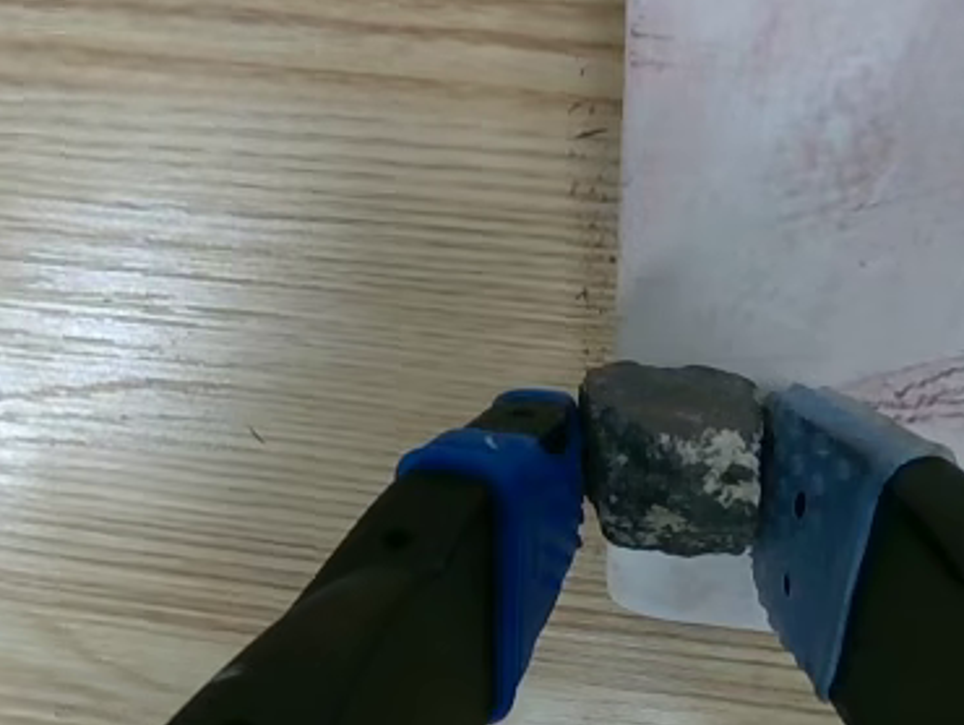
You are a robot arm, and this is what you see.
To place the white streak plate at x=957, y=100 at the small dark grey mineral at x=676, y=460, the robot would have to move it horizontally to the left in the image.
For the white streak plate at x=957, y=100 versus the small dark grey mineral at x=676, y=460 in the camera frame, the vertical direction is up.
